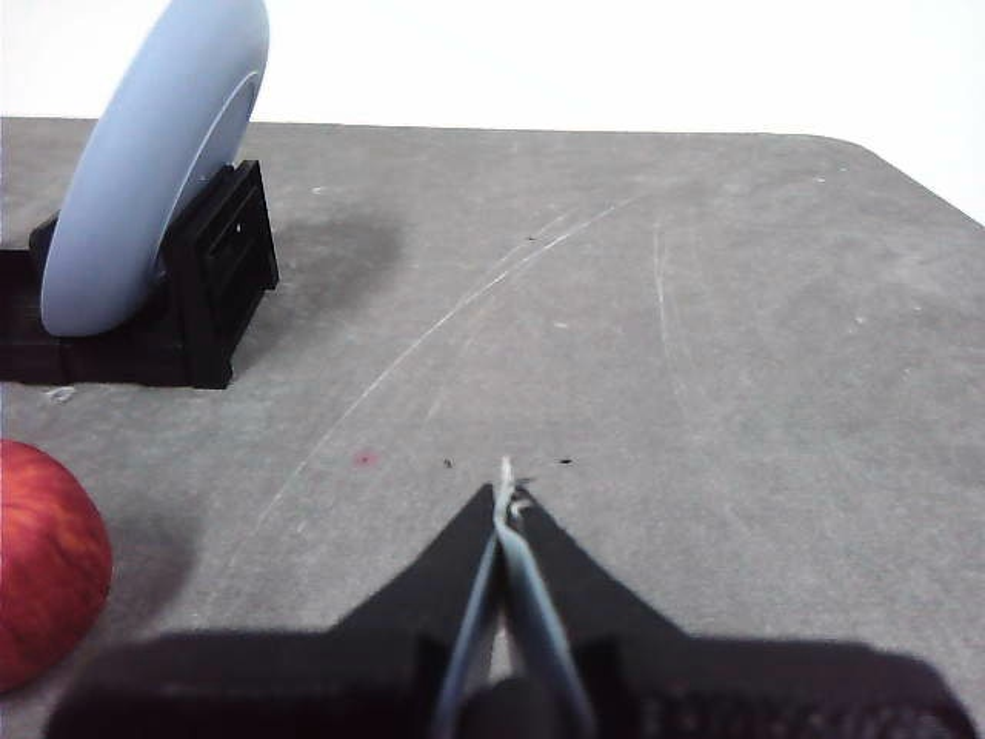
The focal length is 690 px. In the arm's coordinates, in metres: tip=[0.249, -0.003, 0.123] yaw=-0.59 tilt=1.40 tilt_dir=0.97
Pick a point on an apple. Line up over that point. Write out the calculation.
Apple: pixel (37, 562)
Going straight down, the gripper lands: below the picture
Offset right in the picture: about -0.125 m
Offset up in the picture: about 0.037 m
Picture right, in the arm's axes = (cos(yaw), sin(yaw)) = (cos(-0.59), sin(-0.59)) = (0.831, -0.556)
Picture up, in the arm's axes = (-sin(yaw), cos(yaw)) = (0.556, 0.831)
Move = offset right * picture right + offset up * picture up = -0.125 * (0.831, -0.556) + 0.037 * (0.556, 0.831) = (-0.083, 0.100) m
Target = tip + move = (0.249, -0.003) + (-0.083, 0.100) = (0.166, 0.097) m
Distance to move = sqrt((-0.083)^2 + 0.100^2) = 0.130 m
Lined up before the move (within 0.02 m)? 0.130 >= 0.02, so no
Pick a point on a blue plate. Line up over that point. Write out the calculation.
Blue plate: pixel (146, 187)
Going straight down, the gripper lands: below the picture
Offset right in the picture: about -0.138 m
Offset up in the picture: about 0.167 m
Picture right, in the arm's axes = (cos(yaw), sin(yaw)) = (cos(-0.59), sin(-0.59)) = (0.831, -0.556)
Picture up, in the arm's axes = (-sin(yaw), cos(yaw)) = (0.556, 0.831)
Move = offset right * picture right + offset up * picture up = -0.138 * (0.831, -0.556) + 0.167 * (0.556, 0.831) = (-0.022, 0.216) m
Target = tip + move = (0.249, -0.003) + (-0.022, 0.216) = (0.227, 0.213) m
Distance to move = sqrt((-0.022)^2 + 0.216^2) = 0.217 m
Lined up before the move (within 0.02 m)? 0.217 >= 0.02, so no
